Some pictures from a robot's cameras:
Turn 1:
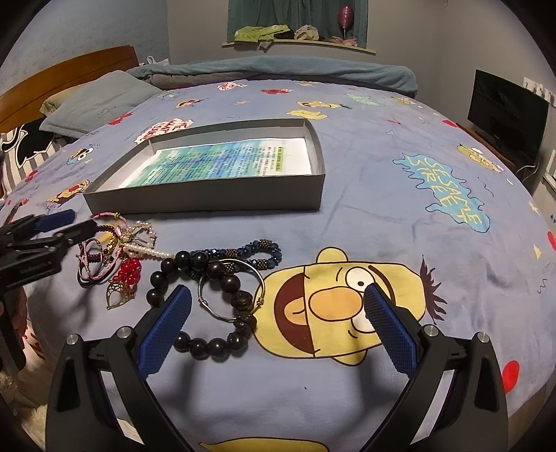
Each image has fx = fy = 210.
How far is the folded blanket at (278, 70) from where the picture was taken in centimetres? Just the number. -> 96.3
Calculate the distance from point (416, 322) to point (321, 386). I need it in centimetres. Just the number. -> 7.3
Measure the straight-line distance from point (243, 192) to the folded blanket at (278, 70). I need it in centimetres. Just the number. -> 116.0
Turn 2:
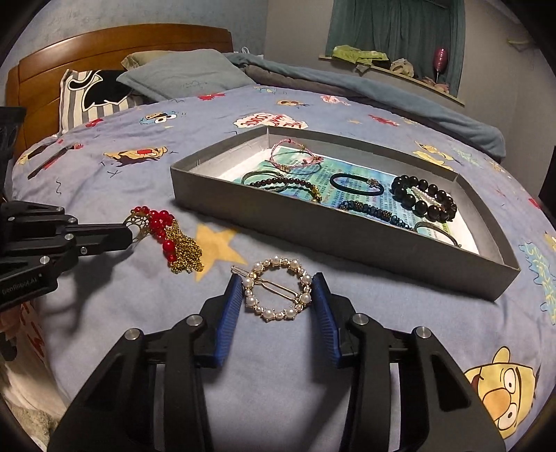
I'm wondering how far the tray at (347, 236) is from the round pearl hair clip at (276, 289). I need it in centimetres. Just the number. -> 5.1
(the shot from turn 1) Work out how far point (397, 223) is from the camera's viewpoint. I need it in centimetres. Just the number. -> 18.1
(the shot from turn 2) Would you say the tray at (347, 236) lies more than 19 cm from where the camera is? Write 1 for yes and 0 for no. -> 0
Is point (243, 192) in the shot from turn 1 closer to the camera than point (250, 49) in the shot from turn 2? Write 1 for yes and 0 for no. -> 1
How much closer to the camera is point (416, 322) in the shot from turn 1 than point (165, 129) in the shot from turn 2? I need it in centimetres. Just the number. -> 31.6
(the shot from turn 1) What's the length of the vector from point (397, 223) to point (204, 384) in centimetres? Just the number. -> 20.8
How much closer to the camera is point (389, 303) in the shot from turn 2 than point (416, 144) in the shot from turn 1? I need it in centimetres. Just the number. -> 22.8
